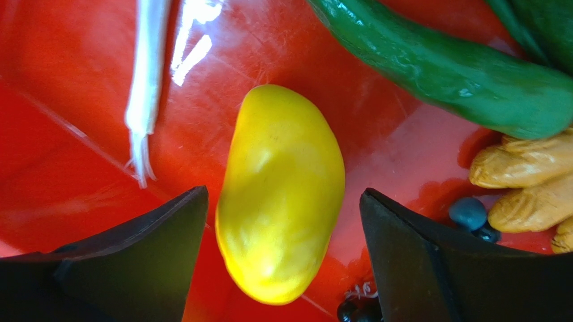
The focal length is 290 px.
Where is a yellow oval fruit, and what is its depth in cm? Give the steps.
Location: (280, 191)
Edge pixels: (257, 301), (304, 97)
Span in the image = √((304 − 257)² + (301 − 97)²) = 209 px
Physical span ≈ 9.4 cm
Depth = focal length × physical span / span in the image = 290 × 9.4 / 209 = 13.0 cm
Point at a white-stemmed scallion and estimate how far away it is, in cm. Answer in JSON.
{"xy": [148, 74], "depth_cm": 14.5}
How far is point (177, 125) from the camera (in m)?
0.169
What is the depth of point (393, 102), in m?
0.146
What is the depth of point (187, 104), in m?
0.161
